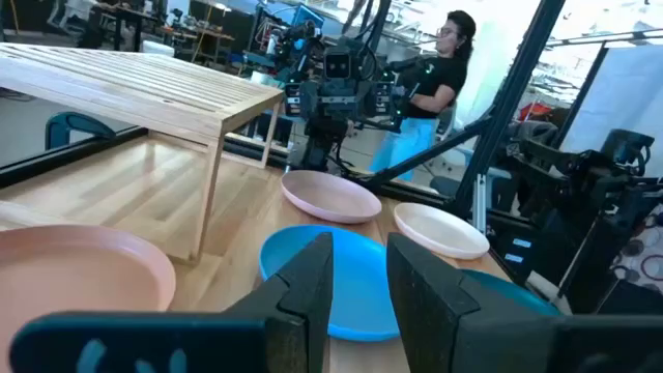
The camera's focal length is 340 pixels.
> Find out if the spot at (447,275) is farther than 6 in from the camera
Nope
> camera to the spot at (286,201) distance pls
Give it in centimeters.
Approximately 60.1 cm
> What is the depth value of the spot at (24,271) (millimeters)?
Approximately 295 mm
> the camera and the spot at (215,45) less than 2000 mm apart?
Nope
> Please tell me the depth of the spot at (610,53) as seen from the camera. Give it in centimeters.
Approximately 245.1 cm
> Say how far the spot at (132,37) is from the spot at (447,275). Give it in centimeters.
Approximately 524.9 cm
